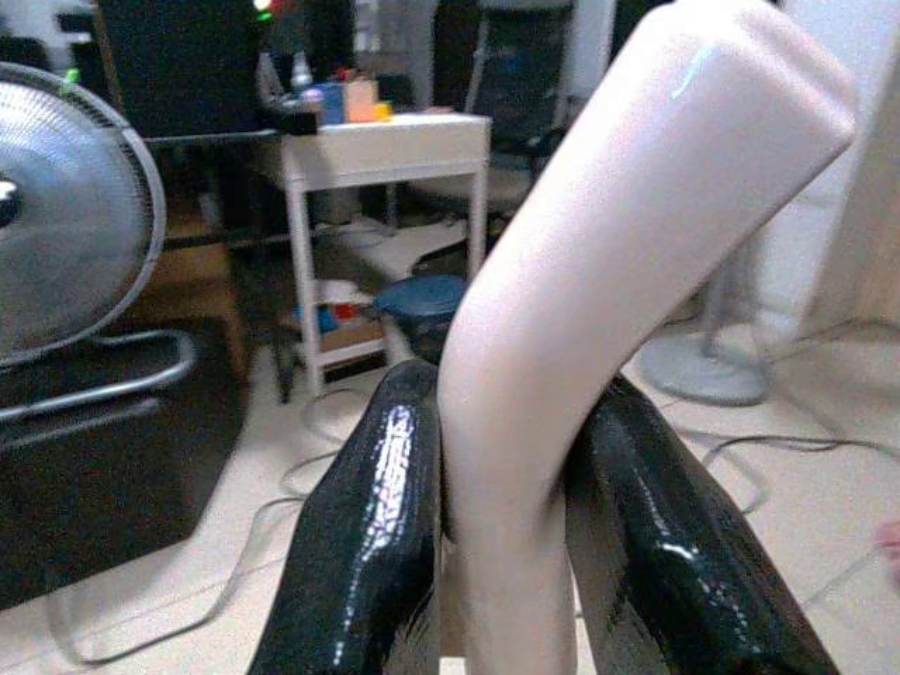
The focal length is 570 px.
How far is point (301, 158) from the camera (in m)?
1.144
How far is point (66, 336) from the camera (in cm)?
85.7
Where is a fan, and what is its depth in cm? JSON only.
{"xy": [82, 200], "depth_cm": 84.8}
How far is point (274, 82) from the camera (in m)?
1.176
